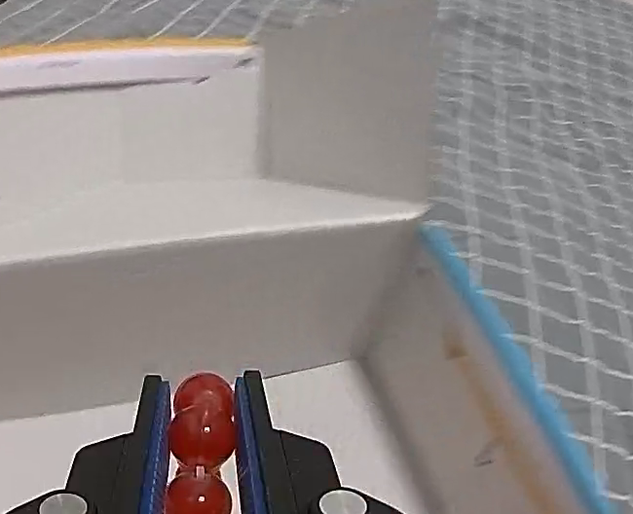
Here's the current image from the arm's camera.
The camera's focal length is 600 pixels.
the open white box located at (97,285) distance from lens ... 250 mm
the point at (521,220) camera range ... 544 mm
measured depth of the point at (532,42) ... 892 mm
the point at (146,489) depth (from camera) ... 85 mm
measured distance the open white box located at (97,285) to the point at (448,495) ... 216 mm
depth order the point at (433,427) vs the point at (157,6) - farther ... The point at (157,6)
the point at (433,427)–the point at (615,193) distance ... 473 mm
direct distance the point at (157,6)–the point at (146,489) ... 767 mm
